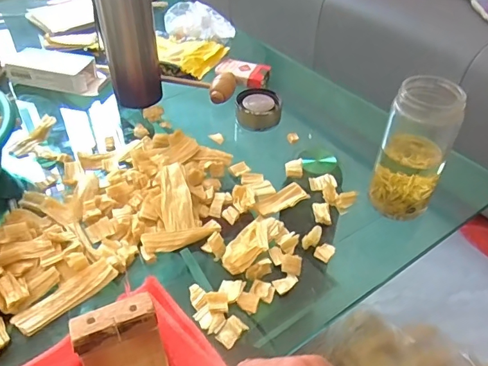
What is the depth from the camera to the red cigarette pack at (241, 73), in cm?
73.8
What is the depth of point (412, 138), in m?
0.442
